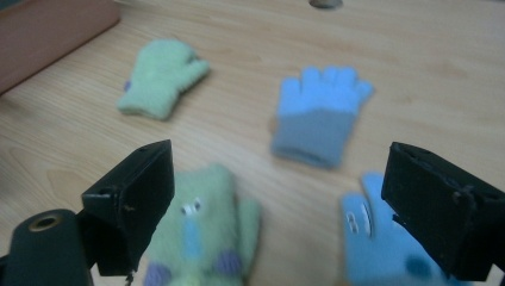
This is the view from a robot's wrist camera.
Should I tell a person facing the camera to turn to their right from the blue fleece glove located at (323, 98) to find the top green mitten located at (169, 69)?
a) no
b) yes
b) yes
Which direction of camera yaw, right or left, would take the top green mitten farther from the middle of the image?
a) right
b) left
a) right
